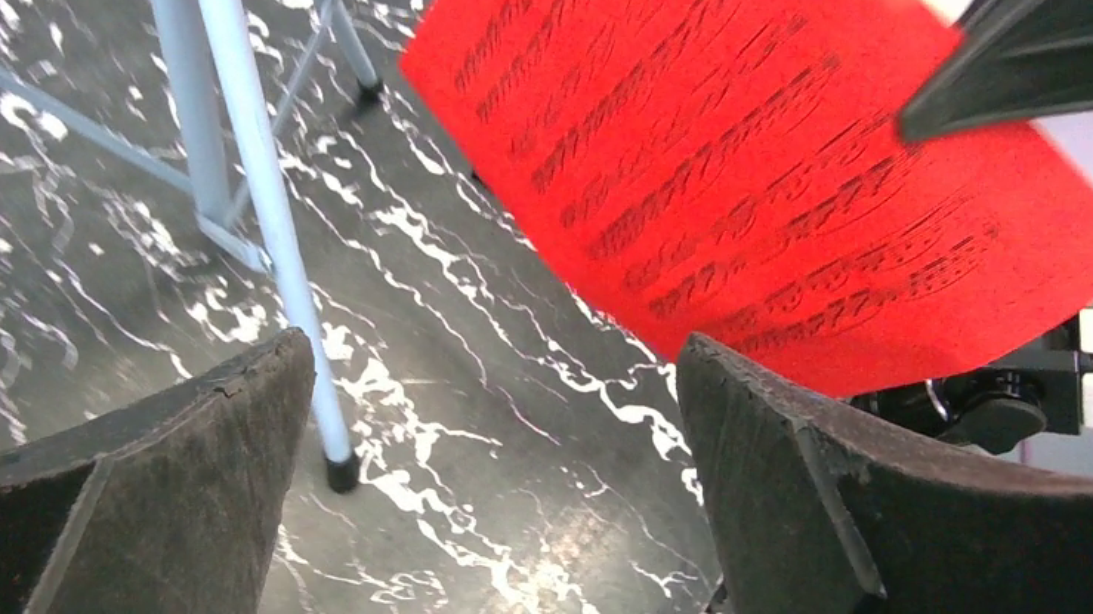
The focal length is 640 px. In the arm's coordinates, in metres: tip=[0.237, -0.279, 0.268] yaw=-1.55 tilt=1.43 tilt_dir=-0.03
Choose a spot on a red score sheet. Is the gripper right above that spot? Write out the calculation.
Red score sheet: pixel (669, 58)
Spot straight below the gripper: (369, 520)
Gap right in the picture ≈ 0.075 m
Gap up in the picture ≈ 0.135 m
Picture right, in the arm's axes = (cos(yaw), sin(yaw)) = (cos(-1.55), sin(-1.55)) = (0.021, -1.000)
Picture up, in the arm's axes = (-sin(yaw), cos(yaw)) = (1.000, 0.021)
Move = gap right × picture right + gap up × picture up = 0.075 × (0.021, -1.000) + 0.135 × (1.000, 0.021) = (0.137, -0.072) m
Target = tip + move = (0.237, -0.279) + (0.137, -0.072) = (0.374, -0.351) m
Length of the move = √(0.137² + (-0.072)²) = 0.155 m
Lined up (within 0.02 m)? 0.155 ≥ 0.02, so no
